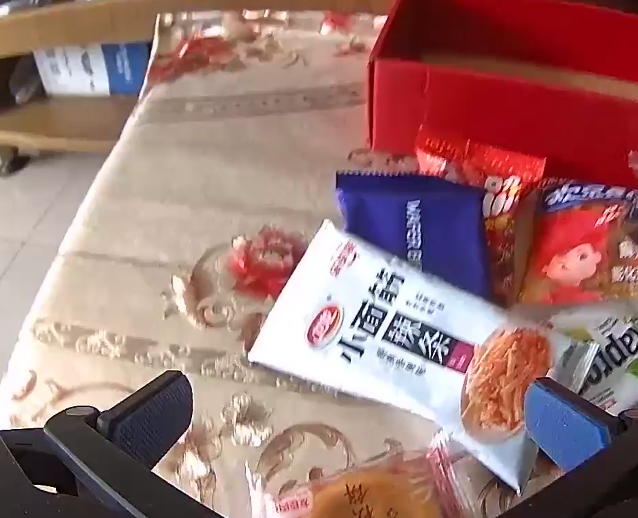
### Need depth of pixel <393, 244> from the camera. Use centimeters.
24.5 centimeters

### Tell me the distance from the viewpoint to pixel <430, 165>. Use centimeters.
28.9 centimeters

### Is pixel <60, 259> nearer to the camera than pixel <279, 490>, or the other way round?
Pixel <279, 490>

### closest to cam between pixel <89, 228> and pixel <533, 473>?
Pixel <533, 473>

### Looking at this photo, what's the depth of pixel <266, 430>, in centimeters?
21.3 centimeters

